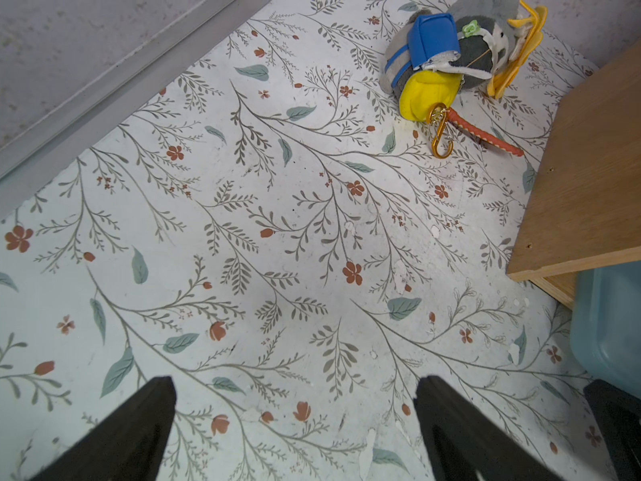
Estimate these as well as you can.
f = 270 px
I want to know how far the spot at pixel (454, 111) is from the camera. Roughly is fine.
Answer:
11 in
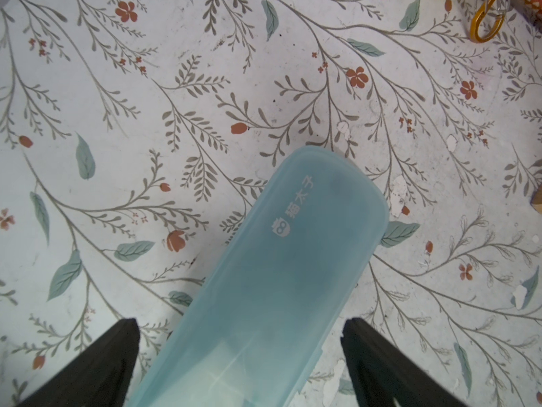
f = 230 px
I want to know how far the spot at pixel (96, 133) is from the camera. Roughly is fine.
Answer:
5 in
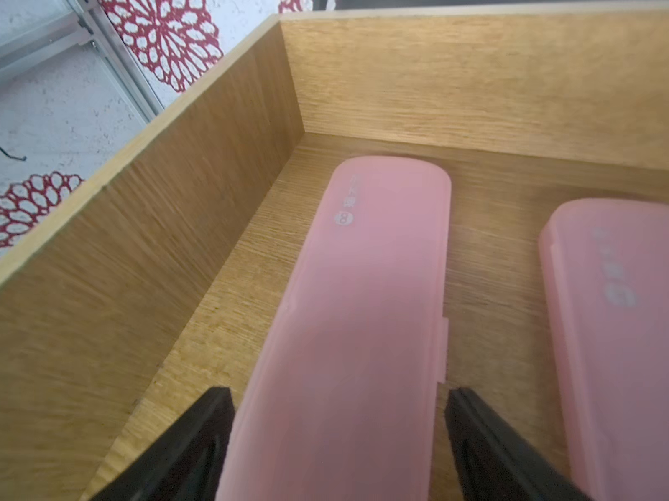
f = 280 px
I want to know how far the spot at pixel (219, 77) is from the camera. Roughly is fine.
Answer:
6 in
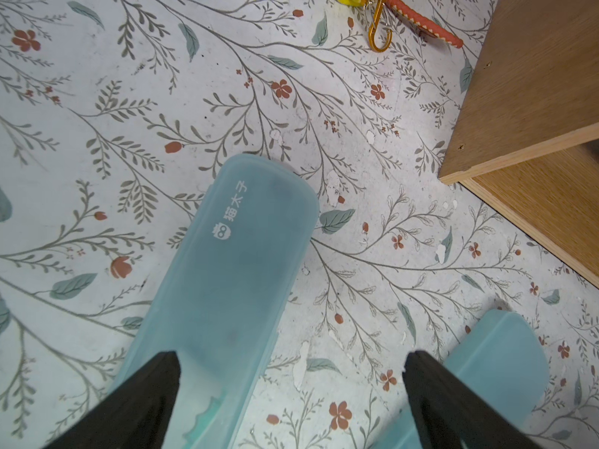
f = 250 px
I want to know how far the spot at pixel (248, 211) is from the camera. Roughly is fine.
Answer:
6 in
